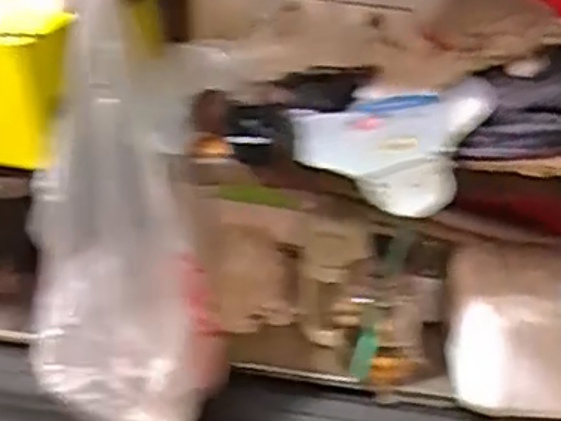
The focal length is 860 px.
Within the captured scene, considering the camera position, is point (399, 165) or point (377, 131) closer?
point (399, 165)

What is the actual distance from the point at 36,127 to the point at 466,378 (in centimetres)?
47.7

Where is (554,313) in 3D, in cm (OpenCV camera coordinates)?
(25.4, 9.6, 77.5)

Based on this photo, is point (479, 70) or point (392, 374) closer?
point (479, 70)

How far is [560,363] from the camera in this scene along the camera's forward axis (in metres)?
0.79

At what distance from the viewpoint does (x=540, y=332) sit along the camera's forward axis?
0.78 meters

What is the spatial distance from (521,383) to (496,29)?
0.37m

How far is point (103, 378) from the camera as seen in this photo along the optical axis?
0.77 meters

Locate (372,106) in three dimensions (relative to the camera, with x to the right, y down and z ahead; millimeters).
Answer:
(89, -101, 821)

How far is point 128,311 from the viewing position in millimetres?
778

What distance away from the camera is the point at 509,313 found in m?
0.78

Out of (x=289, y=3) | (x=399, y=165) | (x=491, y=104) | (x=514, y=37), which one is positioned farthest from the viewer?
(x=289, y=3)

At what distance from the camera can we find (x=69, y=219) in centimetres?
81.7

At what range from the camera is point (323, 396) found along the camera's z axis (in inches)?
35.58

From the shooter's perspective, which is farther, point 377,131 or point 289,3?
point 289,3

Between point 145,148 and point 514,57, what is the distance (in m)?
0.37

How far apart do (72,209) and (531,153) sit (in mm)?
420

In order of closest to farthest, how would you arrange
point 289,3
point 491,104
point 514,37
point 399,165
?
point 399,165
point 491,104
point 514,37
point 289,3

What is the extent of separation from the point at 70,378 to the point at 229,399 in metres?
0.19

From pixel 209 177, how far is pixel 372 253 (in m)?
0.21

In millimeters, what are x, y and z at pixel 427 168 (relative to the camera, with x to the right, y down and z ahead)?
(116, -33, 667)

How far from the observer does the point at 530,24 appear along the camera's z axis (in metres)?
0.86

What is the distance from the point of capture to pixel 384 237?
40.31 inches
